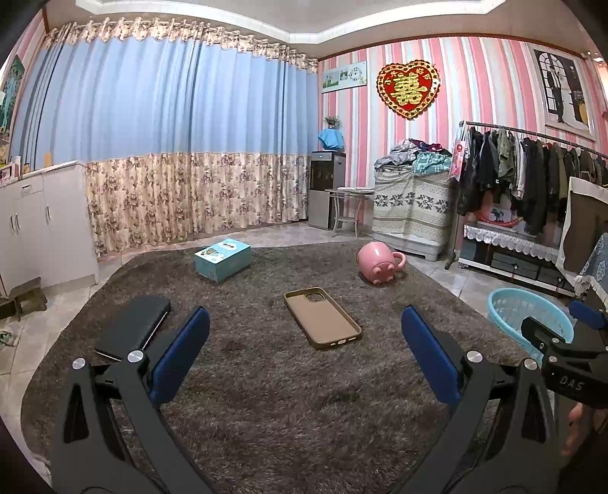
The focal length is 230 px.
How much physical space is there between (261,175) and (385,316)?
9.008 ft

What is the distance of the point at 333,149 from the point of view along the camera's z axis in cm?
295.0

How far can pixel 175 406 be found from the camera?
0.560ft

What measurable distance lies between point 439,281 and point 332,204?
175.5 centimetres

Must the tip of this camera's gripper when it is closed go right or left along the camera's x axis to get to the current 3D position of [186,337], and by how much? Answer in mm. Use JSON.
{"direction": "left", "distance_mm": 48}

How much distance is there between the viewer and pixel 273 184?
2982 mm

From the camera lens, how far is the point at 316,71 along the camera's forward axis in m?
2.949

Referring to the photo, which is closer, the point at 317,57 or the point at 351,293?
the point at 351,293

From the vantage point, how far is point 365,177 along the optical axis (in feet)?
9.461

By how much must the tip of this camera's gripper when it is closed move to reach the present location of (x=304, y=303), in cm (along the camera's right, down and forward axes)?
(0.1, 7.1, 26.2)

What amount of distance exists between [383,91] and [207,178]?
93.69 inches

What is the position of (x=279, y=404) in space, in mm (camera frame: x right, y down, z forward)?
(-25, 164, 194)

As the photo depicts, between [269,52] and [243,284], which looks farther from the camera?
[269,52]

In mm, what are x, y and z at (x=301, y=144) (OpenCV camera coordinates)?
(-34, -1359, 3090)

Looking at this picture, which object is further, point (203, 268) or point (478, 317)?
point (203, 268)

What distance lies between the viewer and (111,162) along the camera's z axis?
5.224 ft

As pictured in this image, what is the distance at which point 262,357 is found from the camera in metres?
0.263

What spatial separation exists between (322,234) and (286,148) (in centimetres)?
123.2

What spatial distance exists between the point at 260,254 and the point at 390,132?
2.613 meters

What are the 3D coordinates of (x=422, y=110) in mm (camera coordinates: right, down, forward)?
(1346, -1486, 2120)

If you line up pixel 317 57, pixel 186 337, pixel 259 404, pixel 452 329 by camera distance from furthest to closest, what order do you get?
1. pixel 317 57
2. pixel 452 329
3. pixel 259 404
4. pixel 186 337

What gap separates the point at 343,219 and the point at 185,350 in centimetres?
290.9

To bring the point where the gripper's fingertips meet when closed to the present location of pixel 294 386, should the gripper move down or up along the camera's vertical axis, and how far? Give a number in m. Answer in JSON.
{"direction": "down", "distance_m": 0.122}

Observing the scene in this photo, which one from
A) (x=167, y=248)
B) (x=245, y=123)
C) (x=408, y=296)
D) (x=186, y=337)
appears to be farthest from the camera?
(x=245, y=123)

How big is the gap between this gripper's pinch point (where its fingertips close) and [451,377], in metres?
0.089

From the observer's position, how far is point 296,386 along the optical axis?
0.220m

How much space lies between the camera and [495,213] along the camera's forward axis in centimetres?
175.9
